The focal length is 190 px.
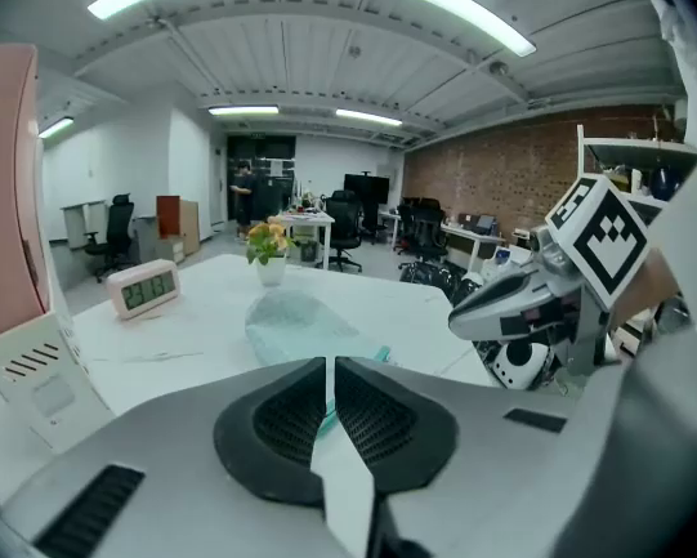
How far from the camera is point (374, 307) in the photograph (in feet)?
1.290

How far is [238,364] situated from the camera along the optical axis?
8.47 inches

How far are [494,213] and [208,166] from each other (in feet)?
16.933

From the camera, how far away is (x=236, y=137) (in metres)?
3.637

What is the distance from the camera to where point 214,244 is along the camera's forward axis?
10.326ft

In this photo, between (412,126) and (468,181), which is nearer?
(468,181)

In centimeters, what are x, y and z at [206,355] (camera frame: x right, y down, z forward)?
(-18.6, 10.6, 21.4)

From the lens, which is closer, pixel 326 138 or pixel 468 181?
pixel 468 181

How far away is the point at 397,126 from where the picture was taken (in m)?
3.539

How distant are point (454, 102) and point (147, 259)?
17.579ft

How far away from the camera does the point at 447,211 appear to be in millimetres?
3445

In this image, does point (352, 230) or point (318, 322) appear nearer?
point (318, 322)

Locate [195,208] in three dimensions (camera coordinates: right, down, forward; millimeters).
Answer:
(-2502, -1136, 2490)

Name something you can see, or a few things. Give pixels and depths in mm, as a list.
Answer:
- pouch (296,325): 264 mm

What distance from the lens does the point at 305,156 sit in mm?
4155

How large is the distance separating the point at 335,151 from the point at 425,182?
2.325 metres

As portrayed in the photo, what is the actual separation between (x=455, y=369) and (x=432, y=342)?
61 millimetres

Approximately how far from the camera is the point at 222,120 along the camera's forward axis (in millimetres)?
2894
